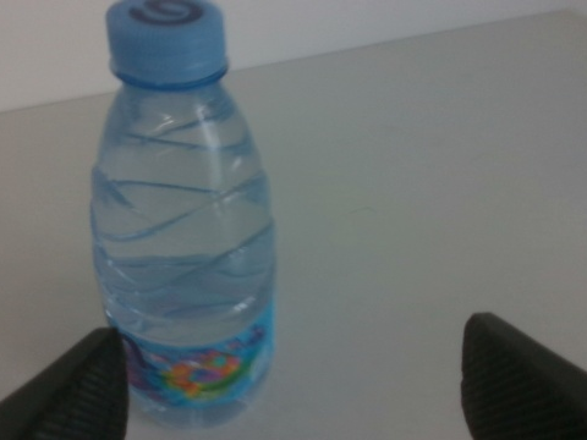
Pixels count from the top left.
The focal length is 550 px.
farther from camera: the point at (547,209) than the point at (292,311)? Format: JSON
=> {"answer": true}
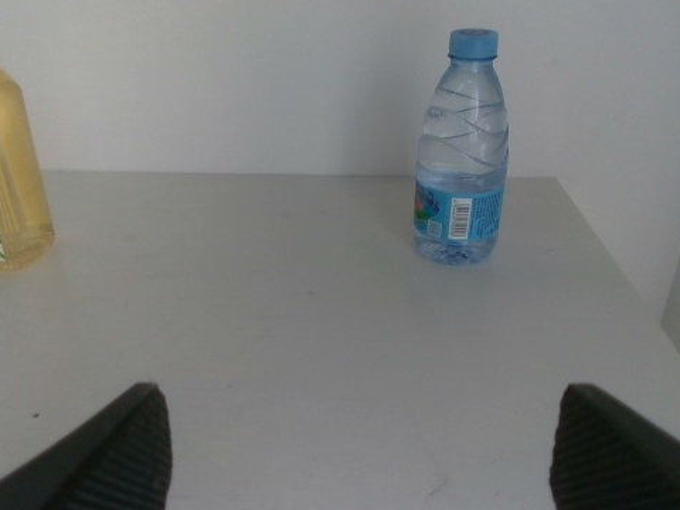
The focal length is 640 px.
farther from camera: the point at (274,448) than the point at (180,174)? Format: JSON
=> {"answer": false}
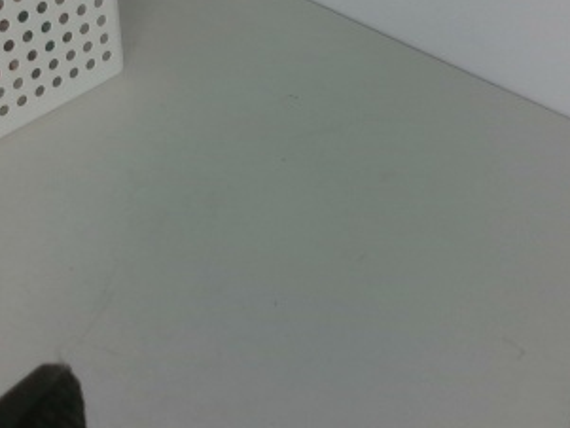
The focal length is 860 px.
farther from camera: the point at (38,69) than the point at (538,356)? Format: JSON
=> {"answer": true}
